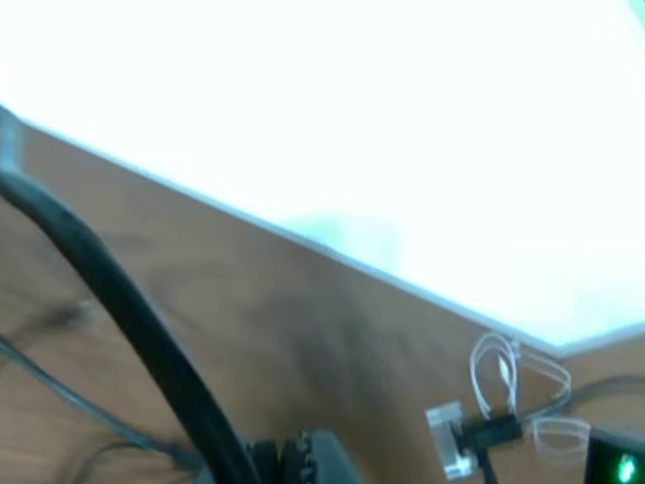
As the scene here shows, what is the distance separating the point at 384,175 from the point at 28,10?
31.9cm

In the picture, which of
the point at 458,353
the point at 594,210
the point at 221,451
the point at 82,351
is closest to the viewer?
the point at 221,451

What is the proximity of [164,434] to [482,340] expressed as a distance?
0.553 meters

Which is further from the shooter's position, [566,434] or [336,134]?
[566,434]

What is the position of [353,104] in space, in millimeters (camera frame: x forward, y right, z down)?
(472, 23, -106)

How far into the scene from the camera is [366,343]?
66.1 centimetres

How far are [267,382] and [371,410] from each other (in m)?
0.144

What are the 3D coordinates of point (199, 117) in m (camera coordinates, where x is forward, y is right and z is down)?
(0.467, -0.097, -0.097)

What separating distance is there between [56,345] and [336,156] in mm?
274

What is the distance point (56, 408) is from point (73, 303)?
76mm

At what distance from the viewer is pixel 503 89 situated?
18.66 inches

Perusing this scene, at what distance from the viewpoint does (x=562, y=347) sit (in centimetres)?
105.2

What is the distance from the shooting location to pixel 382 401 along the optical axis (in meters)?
0.644

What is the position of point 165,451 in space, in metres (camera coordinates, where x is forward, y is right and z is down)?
(0.429, -0.115, 0.153)

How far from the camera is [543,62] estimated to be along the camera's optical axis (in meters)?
0.453

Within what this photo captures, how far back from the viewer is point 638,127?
21.11 inches

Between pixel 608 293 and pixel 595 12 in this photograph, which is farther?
pixel 608 293

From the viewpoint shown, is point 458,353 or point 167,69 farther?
point 458,353

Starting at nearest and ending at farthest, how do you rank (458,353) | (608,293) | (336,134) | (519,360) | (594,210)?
(336,134) < (594,210) < (458,353) < (608,293) < (519,360)

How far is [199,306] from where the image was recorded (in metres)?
0.503

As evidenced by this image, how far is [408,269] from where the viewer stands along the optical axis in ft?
2.420

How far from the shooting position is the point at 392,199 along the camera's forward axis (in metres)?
0.598

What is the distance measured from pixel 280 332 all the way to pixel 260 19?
0.289 meters
